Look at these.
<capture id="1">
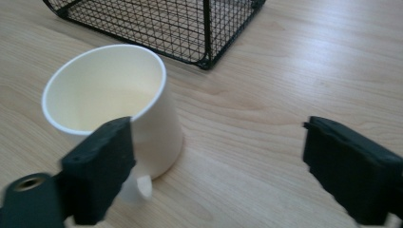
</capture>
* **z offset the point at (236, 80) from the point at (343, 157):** 7 in.
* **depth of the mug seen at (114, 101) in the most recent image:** 7 in.
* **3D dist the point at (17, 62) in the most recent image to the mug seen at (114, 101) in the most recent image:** 9 in.
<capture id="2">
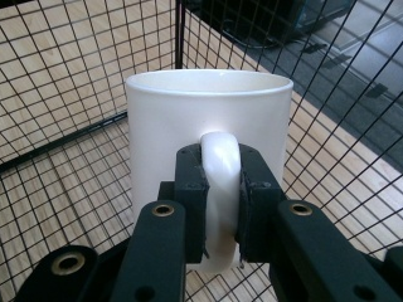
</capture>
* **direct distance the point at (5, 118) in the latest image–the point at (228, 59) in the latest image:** 10 in.
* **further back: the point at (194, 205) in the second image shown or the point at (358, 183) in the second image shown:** The point at (358, 183) in the second image shown.
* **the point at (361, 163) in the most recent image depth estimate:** 10 in.
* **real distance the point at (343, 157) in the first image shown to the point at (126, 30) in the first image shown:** 13 in.
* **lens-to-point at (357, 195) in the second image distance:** 9 in.
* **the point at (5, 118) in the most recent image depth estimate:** 10 in.
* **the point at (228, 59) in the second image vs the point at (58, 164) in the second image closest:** The point at (58, 164) in the second image.
